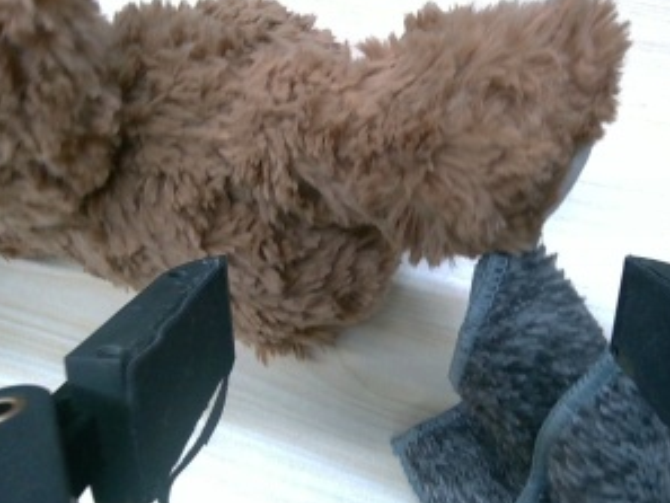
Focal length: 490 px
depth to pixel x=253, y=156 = 15 centimeters
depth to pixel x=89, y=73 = 15 centimeters
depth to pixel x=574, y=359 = 14 centimeters
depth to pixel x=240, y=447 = 21 centimeters
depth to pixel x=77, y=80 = 15 centimeters
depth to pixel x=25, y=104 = 15 centimeters
